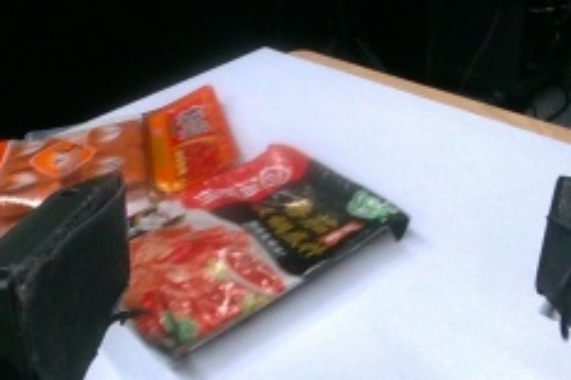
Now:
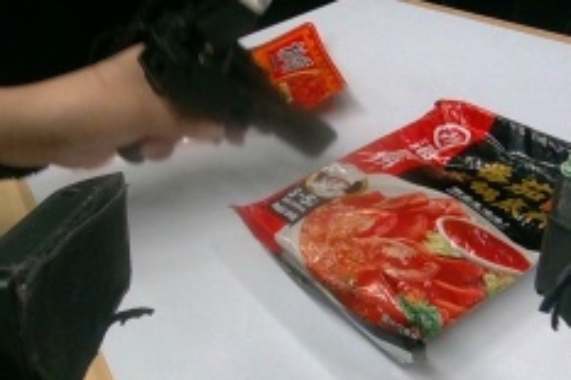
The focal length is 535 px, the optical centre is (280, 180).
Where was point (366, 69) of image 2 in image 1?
[261, 134]
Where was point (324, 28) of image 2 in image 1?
[223, 89]
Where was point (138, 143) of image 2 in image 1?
hidden
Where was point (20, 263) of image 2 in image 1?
on the gripper
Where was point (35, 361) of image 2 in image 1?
on the gripper
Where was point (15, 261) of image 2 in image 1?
on the gripper
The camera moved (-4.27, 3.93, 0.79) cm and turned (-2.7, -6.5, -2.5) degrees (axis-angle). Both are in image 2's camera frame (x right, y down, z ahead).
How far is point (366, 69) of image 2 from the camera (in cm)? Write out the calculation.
In image 1: (261, 134)
Lens distortion: small
Without the rotation = (261, 134) rotated by (2.7, 6.5, 2.5) degrees = (324, 109)
Parallax in x = 324 - 366 = -42 px
Pixels from centre = 324 - 280 = 44 px
Depth = (focal length · move right - pixels from centre · move ahead) / parallax = (535 · (-4.27) - 44 · 0.79) / (-42) = (-2284.45 - 34.76) / (-42) = -2319.21 / (-42) = 55.2 cm
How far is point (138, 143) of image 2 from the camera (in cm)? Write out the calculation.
In image 1: hidden, so can't triangulate
Depth ≈ 36.3 cm
